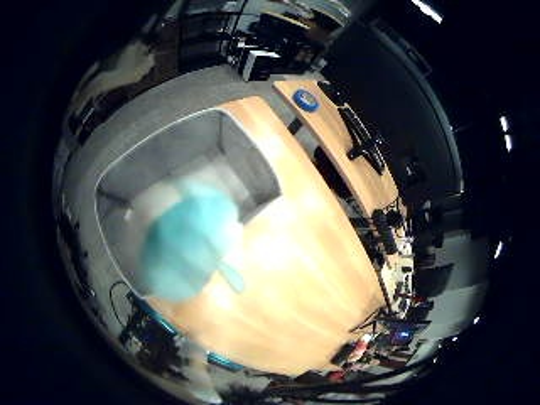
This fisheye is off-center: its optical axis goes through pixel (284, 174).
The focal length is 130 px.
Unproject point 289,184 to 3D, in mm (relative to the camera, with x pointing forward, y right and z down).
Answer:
(431, 28, -6)

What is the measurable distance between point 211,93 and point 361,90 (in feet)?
5.124

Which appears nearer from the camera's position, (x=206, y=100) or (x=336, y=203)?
(x=336, y=203)

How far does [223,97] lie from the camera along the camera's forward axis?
1208 mm

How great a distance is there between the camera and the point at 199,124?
219mm

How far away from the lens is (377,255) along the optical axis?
4.167 feet

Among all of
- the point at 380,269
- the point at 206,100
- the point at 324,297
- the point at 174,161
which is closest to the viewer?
the point at 174,161

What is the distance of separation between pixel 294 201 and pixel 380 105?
0.531 metres

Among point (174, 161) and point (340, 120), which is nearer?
point (174, 161)

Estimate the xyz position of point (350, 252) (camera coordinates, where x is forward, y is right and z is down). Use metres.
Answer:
(0.473, 0.302, 0.287)

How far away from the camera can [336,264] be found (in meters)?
0.430

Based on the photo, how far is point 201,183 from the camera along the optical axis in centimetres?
30.7

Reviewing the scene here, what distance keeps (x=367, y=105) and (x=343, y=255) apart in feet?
2.117

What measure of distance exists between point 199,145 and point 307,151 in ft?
4.510

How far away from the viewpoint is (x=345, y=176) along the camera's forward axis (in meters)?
0.483

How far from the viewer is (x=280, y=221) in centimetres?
38.5

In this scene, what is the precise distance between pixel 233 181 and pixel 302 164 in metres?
0.265

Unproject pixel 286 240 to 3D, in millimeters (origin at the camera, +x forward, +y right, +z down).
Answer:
(377, 15, 168)

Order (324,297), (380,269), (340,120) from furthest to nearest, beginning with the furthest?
(380,269) > (340,120) > (324,297)

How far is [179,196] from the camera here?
0.898ft

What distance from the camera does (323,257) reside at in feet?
1.358

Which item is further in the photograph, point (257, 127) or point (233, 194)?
point (257, 127)

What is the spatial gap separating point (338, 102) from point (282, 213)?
70.1 cm
